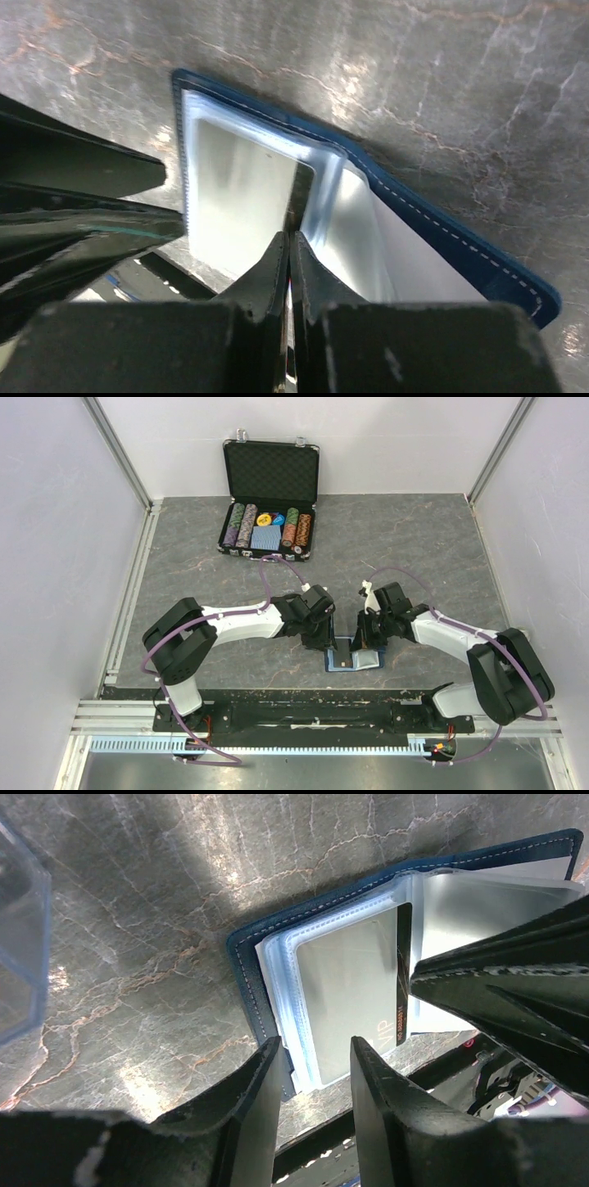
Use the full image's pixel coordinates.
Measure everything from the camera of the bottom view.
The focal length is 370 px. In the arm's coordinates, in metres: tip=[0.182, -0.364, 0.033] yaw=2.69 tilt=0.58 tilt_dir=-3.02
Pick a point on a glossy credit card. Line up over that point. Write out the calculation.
Glossy credit card: pixel (347, 994)
Going straight down, the gripper lands at: (298, 1024)
Offset right in the image ≈ 0.024 m
Offset up in the image ≈ 0.008 m
Image right, in the arm's axes = (cos(yaw), sin(yaw)) = (cos(2.69), sin(2.69)) = (-0.900, 0.436)
Image up, in the arm's axes = (-sin(yaw), cos(yaw)) = (-0.436, -0.900)
Move = offset right * image right + offset up * image up = 0.024 * (-0.900, 0.436) + 0.008 * (-0.436, -0.900) = (-0.025, 0.003) m
New position = tip + move = (0.182, -0.364) + (-0.025, 0.003) = (0.157, -0.361) m
Length of the move = sqrt((-0.025)^2 + 0.003^2) = 0.025 m
Already lined up (within 0.02 m)? 0.025 >= 0.02, so no
